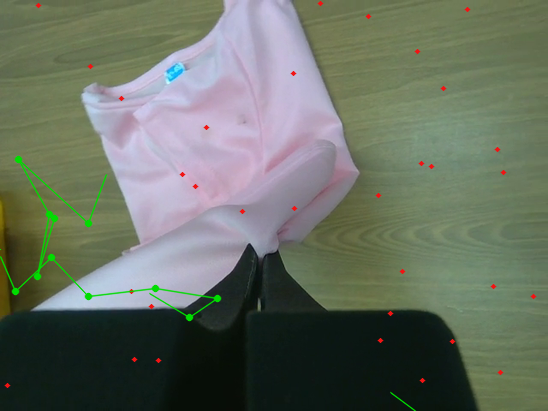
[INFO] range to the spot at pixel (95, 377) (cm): 3.0
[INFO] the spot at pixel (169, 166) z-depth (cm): 34.0
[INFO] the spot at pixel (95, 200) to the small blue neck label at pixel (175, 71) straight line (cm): 17.2
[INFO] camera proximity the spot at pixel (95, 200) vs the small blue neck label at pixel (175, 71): small blue neck label at pixel (175, 71)
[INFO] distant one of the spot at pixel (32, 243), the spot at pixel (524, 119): spot at pixel (32, 243)
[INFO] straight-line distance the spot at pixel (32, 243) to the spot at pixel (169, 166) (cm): 21.9
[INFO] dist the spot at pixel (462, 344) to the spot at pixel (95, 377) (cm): 32.5
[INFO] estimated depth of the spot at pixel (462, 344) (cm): 28.4
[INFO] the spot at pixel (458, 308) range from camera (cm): 28.3
